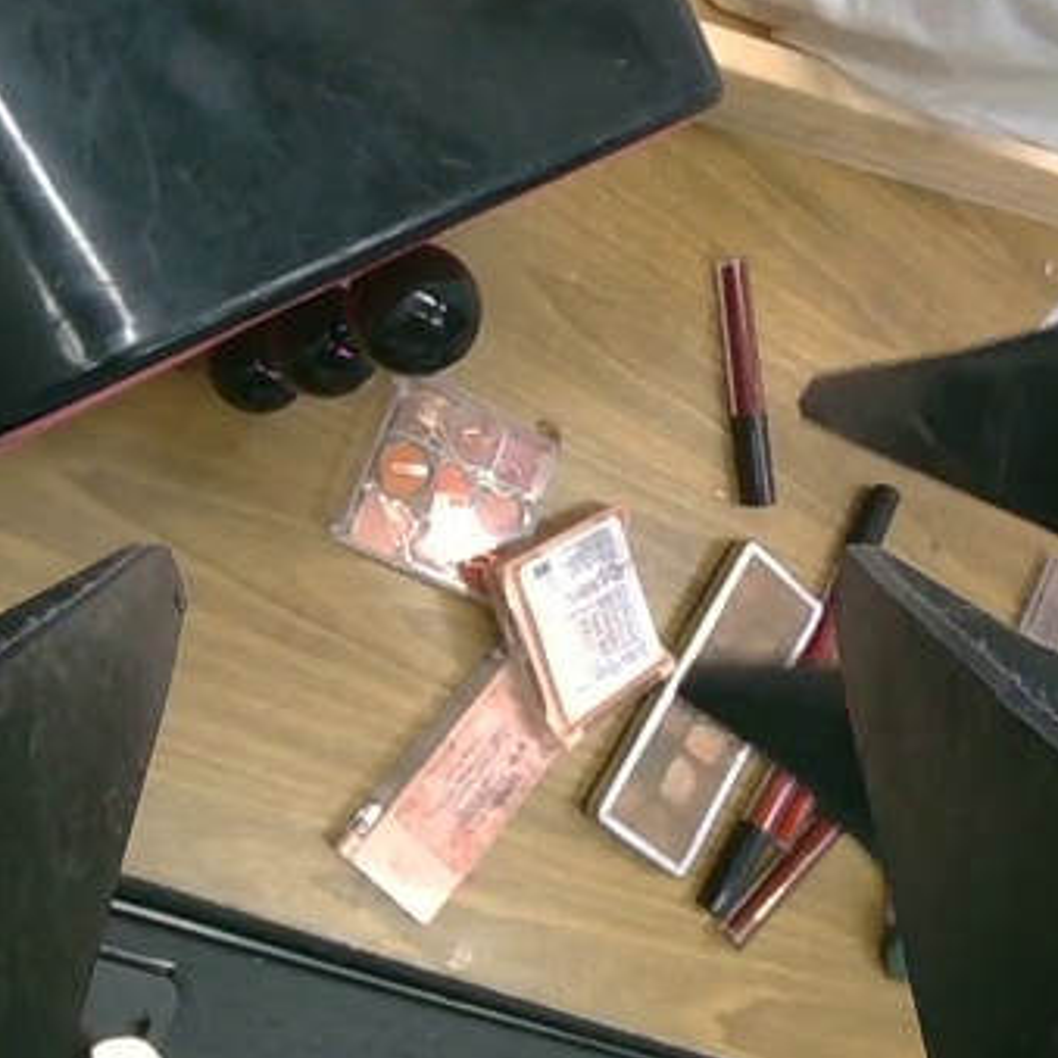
The real-world width of the eyeshadow palette at pixel <454, 479> is close to 6.7 centimeters.
The distance between the lens and the eyeshadow palette at pixel <454, 479> is 43.8 centimeters.
